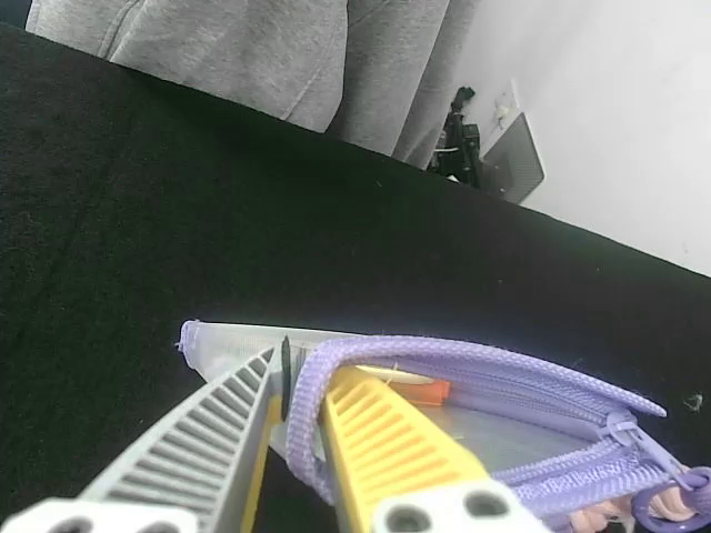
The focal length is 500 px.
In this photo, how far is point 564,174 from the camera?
1211mm

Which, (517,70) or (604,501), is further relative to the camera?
(517,70)

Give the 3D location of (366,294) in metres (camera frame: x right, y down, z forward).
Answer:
(0.017, 0.026, 0.368)

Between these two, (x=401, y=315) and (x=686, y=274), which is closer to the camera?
(x=401, y=315)

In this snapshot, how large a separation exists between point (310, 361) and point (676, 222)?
1.00m

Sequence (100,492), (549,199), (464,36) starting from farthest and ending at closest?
(549,199) → (464,36) → (100,492)

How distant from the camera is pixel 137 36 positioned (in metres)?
0.40

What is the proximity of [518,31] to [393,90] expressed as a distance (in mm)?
1078

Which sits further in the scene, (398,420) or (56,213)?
(56,213)

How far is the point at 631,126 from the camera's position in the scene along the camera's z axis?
1034mm

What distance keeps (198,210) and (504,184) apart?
124.3 cm

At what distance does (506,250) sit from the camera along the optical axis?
17.75 inches

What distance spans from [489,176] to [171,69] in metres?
1.27

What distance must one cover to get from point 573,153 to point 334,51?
0.91m

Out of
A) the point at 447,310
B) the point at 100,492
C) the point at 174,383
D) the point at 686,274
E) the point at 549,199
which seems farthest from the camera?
the point at 549,199

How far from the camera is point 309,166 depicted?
424mm

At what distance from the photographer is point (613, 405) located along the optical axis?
13.7cm

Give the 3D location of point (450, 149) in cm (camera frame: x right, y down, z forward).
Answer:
(36.3, -37.2, 170.0)

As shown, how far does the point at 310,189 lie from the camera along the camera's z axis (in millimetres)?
409

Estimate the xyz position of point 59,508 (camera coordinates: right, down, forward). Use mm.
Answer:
(-41, 36, 72)

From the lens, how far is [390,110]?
0.63m

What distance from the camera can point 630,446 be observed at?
0.13 meters
